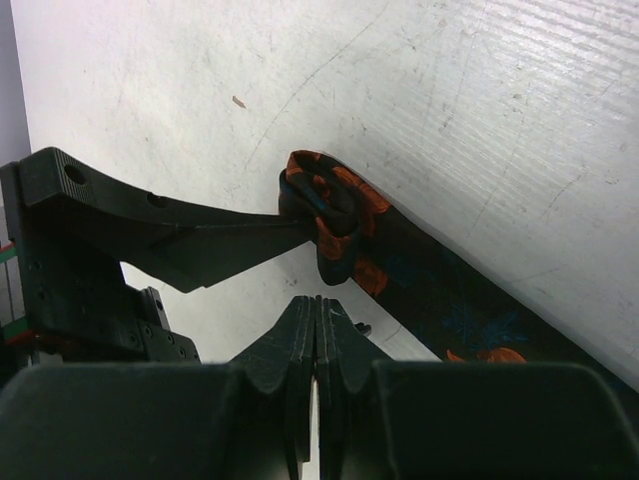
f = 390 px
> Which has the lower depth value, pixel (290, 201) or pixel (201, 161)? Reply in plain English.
The closer one is pixel (290, 201).
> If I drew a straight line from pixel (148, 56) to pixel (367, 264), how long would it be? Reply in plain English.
0.225 metres
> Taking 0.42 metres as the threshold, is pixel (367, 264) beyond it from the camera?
Nope.
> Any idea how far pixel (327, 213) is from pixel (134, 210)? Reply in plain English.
Somewhere around 0.078 metres.
